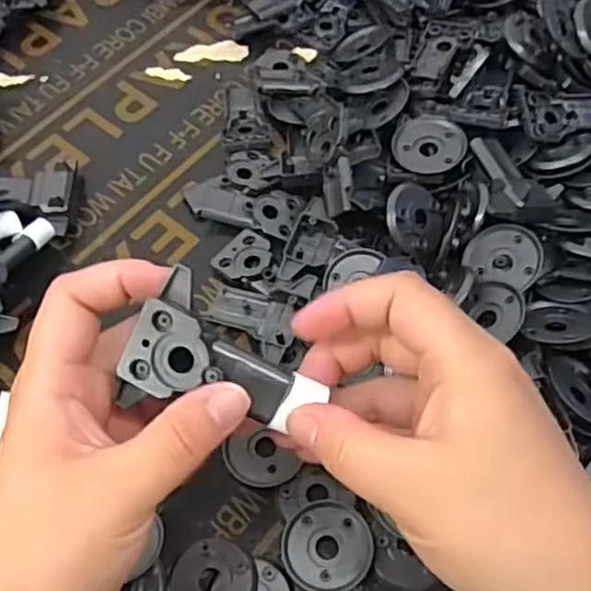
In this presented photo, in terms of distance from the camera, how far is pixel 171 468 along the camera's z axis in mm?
230

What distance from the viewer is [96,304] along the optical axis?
0.823 feet

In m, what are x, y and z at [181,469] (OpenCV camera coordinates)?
(-0.040, 0.061, 0.231)

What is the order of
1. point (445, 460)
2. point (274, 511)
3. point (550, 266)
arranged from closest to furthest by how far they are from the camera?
point (445, 460)
point (274, 511)
point (550, 266)

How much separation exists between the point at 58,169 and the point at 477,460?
319mm

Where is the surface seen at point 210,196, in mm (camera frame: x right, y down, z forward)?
(-53, -62, 429)

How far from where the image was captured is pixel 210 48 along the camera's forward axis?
50.0 cm

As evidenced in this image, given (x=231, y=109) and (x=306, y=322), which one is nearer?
(x=306, y=322)

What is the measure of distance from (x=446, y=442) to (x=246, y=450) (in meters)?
0.15

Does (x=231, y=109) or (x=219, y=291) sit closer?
(x=219, y=291)

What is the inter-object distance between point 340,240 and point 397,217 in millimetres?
41

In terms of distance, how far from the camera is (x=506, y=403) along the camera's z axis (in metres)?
0.21

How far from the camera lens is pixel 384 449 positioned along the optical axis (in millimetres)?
225

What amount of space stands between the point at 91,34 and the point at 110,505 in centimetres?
39.5

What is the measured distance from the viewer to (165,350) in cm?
24.9

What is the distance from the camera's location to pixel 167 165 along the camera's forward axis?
0.45 m

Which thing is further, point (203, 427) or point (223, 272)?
point (223, 272)

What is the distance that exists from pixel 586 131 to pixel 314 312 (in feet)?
0.83

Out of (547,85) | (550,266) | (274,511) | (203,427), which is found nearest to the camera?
(203,427)

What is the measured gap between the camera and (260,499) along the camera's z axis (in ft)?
1.12

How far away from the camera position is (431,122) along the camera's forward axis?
16.35 inches

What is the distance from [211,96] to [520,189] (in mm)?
225

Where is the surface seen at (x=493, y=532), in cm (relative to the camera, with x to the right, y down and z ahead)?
(6.2, 7.4, 20.6)
